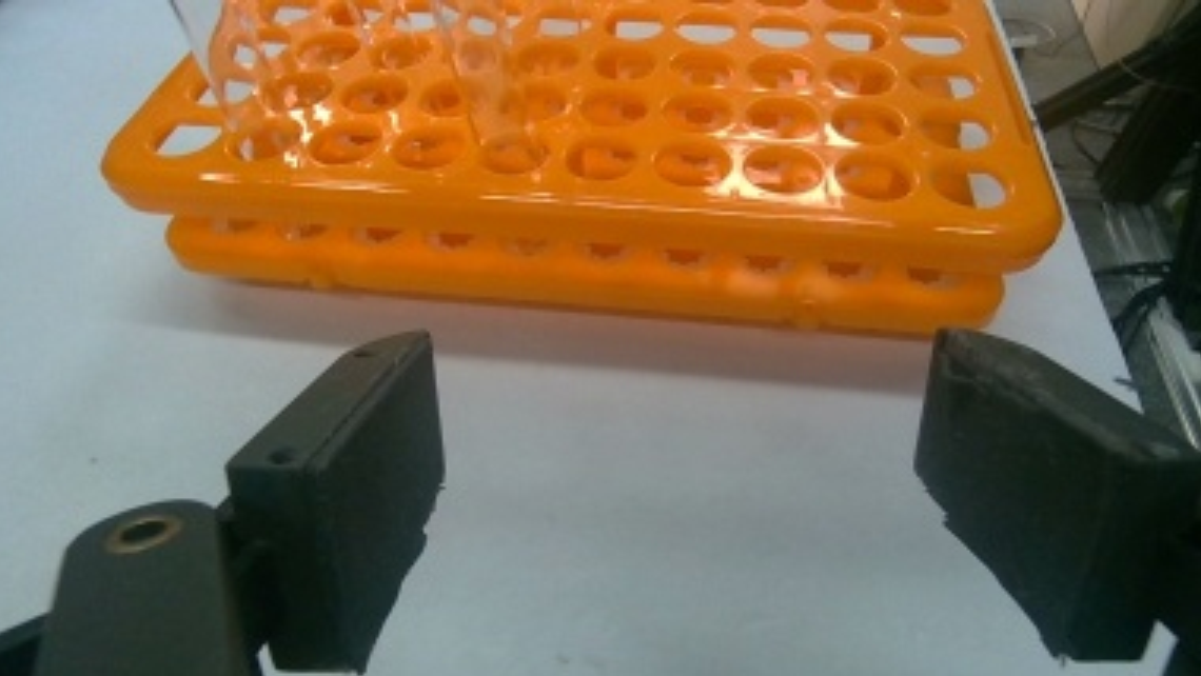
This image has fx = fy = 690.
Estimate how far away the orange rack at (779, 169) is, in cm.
17.6
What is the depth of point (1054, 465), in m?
0.076
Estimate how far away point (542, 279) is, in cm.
18.8
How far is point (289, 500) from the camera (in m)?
0.068
